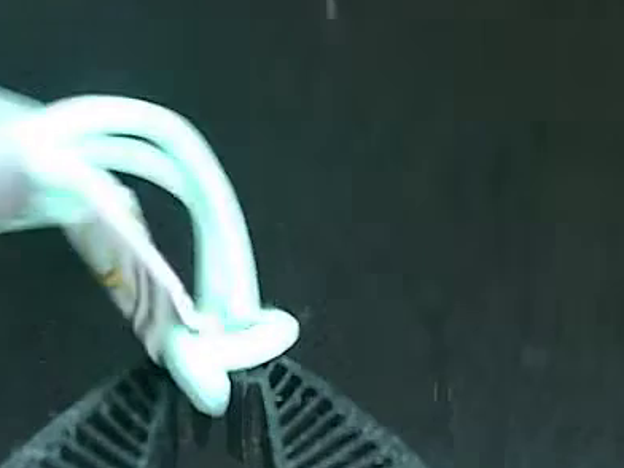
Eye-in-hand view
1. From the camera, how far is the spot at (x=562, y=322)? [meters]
0.257m.
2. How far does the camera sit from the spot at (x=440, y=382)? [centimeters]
I'd say 25.2cm.
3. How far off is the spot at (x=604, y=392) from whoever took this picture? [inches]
Maybe 9.9in.
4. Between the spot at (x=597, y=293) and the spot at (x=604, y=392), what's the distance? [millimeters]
They're about 33mm apart.
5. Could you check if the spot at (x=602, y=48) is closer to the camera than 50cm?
Yes.
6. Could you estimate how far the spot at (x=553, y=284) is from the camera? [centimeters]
The spot at (x=553, y=284) sits about 26.1cm away.
